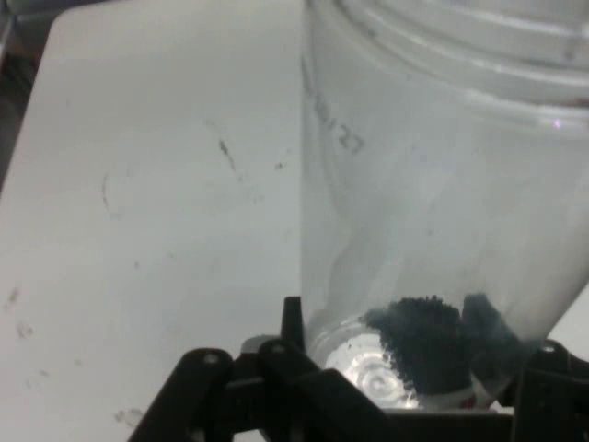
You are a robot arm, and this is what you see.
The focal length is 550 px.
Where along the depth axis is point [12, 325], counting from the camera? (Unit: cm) 44.3
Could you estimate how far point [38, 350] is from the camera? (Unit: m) 0.427
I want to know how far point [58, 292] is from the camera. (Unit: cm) 45.4
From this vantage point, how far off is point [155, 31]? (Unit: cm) 63.8
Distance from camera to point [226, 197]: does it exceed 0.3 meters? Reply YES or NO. YES.
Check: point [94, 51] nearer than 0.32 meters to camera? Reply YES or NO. NO.
